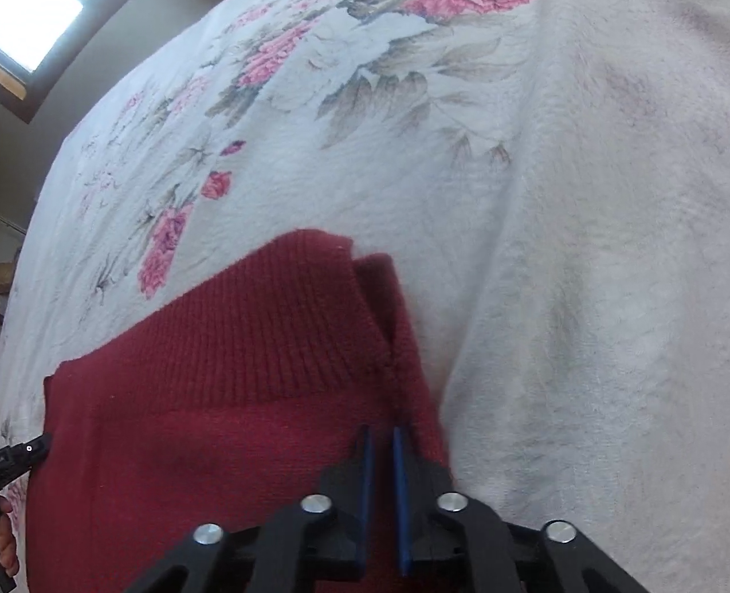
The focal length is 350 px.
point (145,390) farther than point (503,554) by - 11.7 cm
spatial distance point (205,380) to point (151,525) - 8.9 cm
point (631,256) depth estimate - 9.1 cm
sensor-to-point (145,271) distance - 24.6 cm
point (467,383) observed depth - 10.1 cm
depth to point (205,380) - 14.9 cm
